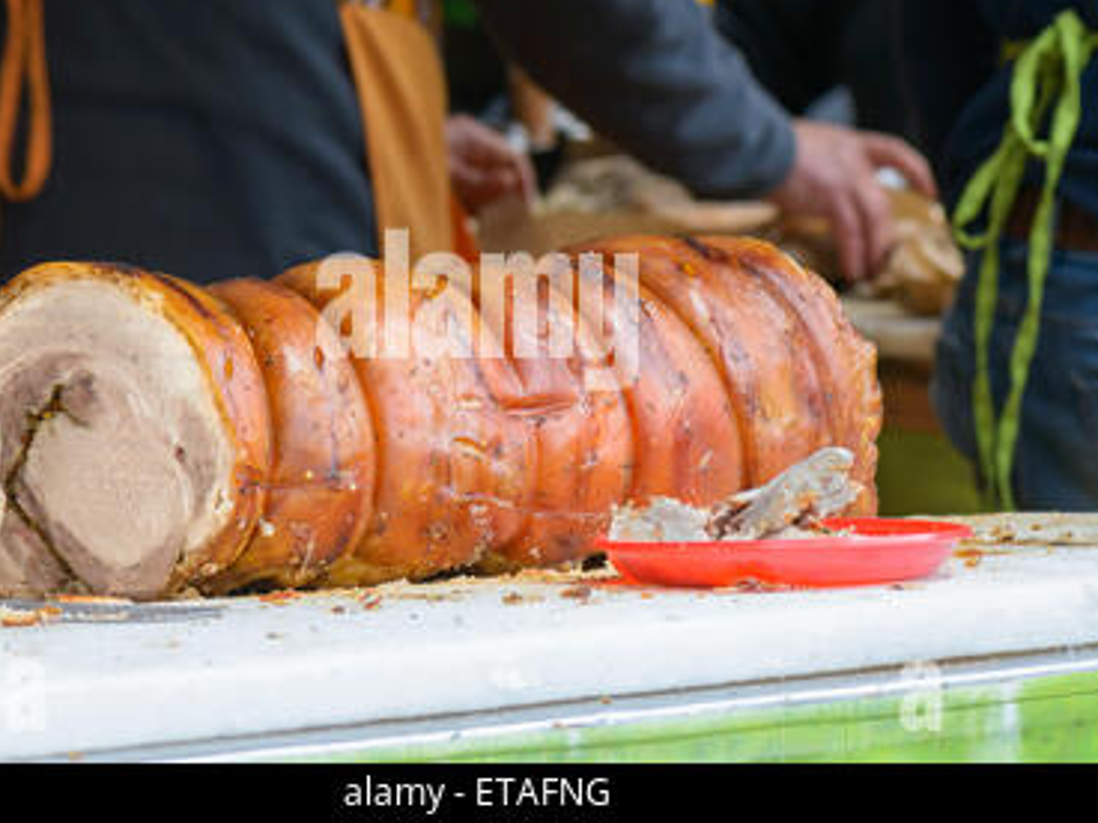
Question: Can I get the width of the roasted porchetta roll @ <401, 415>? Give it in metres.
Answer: 0.197 m

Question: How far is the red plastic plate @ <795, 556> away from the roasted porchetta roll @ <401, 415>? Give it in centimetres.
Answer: 26.7 cm

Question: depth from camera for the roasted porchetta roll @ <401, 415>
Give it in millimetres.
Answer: 1706 mm

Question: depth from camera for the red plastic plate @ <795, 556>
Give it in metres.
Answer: 1.602 m

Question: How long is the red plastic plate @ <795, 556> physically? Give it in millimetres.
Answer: 210 mm

